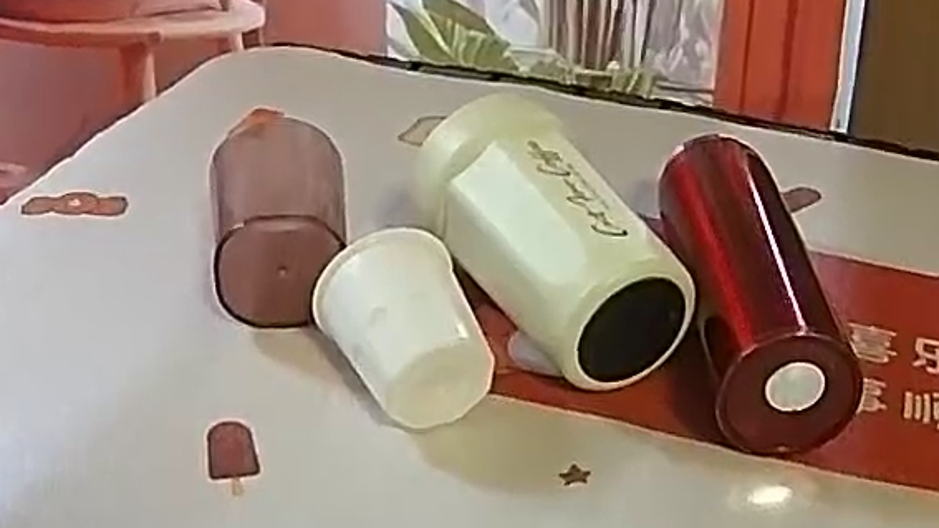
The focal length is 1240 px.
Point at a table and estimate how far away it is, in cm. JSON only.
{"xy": [32, 467], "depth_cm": 50.5}
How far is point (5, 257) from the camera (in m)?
0.650
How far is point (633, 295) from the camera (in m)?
0.503
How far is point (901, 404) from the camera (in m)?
0.508
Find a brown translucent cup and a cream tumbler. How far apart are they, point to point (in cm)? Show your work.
Brown translucent cup: pixel (275, 222), depth ≈ 55.8 cm
Cream tumbler: pixel (553, 240), depth ≈ 51.7 cm
Offset across the image ≈ 11.9 cm
Depth offset = 55.8 - 51.7 = 4.1 cm
Straight-line distance = √(offset across the image² + depth offset²) = √(11.9² + 4.1²) = 12.6 cm
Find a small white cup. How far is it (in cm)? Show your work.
Pixel: (403, 326)
Edges: (361, 238), (442, 426)
Apparent size = √((442 - 361)² + (426 - 238)²) = 205 px
Actual size ≈ 8.7 cm
Depth = focal length × actual size / apparent size = 1240 × 8.7 / 205 = 52.6 cm
